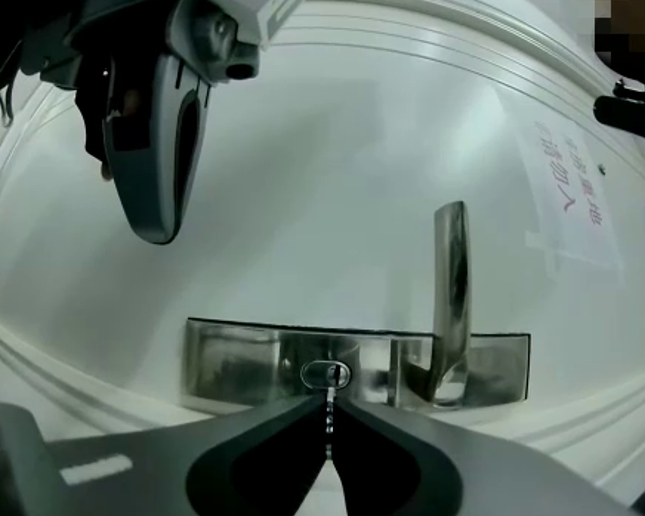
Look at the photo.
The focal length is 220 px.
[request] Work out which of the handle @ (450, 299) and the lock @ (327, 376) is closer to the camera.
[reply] The handle.
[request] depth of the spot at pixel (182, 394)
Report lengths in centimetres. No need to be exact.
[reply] 17 centimetres.
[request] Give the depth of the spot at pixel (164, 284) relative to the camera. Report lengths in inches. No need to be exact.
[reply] 8 inches.
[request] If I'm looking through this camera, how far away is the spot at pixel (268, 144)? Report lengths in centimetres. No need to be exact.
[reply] 24 centimetres.
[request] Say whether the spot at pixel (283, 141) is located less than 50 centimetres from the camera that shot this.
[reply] Yes.
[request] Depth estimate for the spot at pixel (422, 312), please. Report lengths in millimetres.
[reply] 183 millimetres.
